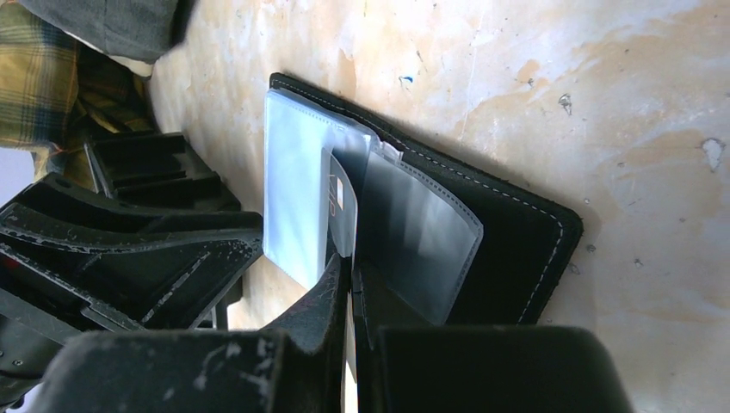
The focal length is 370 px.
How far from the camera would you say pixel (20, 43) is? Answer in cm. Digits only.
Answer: 32.9
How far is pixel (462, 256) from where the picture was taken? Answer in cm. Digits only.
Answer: 11.4
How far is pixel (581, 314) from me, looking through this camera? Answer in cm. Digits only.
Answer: 9.9
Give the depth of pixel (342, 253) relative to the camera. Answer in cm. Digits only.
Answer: 15.2
